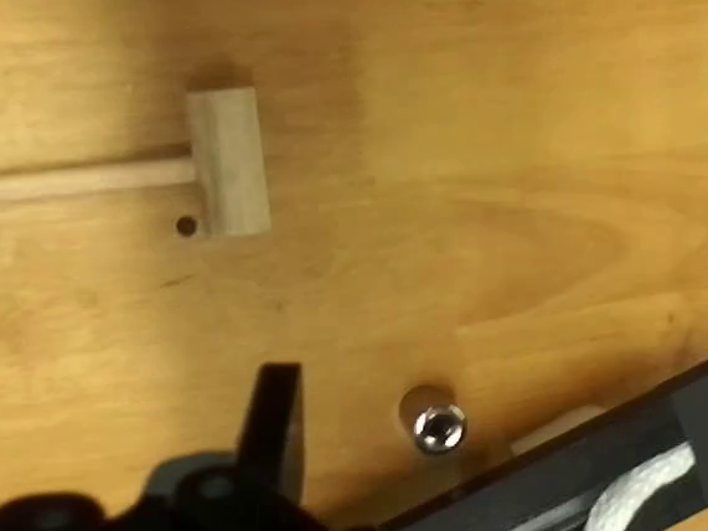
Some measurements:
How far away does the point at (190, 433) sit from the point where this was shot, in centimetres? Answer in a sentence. The distance between the lens and the point at (190, 433) is 43.5 cm.
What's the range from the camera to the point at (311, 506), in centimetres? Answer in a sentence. The camera sees the point at (311, 506) at a depth of 45.4 cm.
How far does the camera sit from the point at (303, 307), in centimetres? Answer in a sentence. The z-distance from the camera to the point at (303, 307) is 43.2 cm.
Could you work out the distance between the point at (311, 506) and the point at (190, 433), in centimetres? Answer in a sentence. The actual distance between the point at (311, 506) and the point at (190, 433) is close to 7.3 cm.
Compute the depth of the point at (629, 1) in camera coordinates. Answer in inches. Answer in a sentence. In camera coordinates, the point at (629, 1) has a depth of 17.1 in.
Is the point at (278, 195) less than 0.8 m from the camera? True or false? True.
